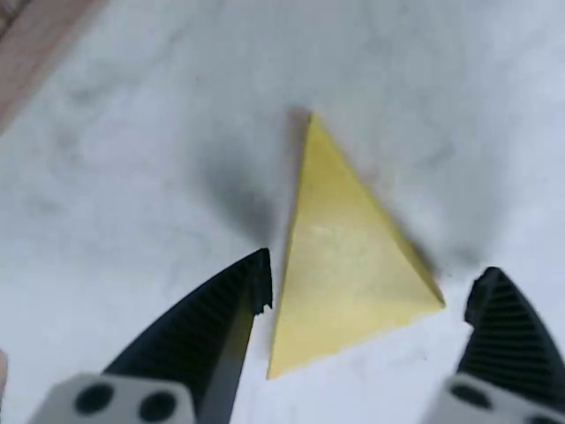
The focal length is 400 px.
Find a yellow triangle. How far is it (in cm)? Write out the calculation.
Pixel: (350, 265)
Edge pixels: (287, 246), (427, 267)
Size in the image = √((427 − 287)² + (267 − 246)²) = 142 px
Real size ≈ 4.8 cm
Distance = focal length × real size / size in the image = 400 × 4.8 / 142 = 13.5 cm
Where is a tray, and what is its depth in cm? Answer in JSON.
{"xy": [27, 45], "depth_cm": 11.3}
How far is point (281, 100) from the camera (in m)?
0.117
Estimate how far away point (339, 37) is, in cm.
10.8
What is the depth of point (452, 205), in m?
0.125
